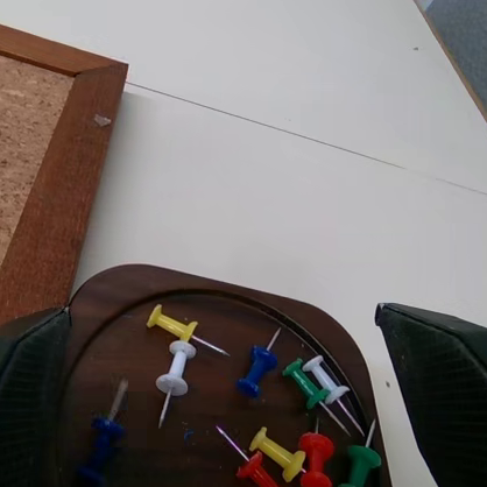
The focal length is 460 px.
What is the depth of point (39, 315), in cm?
9.6
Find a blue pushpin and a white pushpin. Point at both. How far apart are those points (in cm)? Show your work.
Blue pushpin: at (262, 358), depth ≈ 13.7 cm
White pushpin: at (169, 383), depth ≈ 12.3 cm
Difference in the image plane ≈ 2.8 cm
Depth difference = 13.7 - 12.3 = 1.4 cm
Total distance = √(difference in the image plane² + depth difference²) = √(2.8² + 1.4²) = 3.1 cm
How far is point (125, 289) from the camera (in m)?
0.133
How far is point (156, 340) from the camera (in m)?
0.131
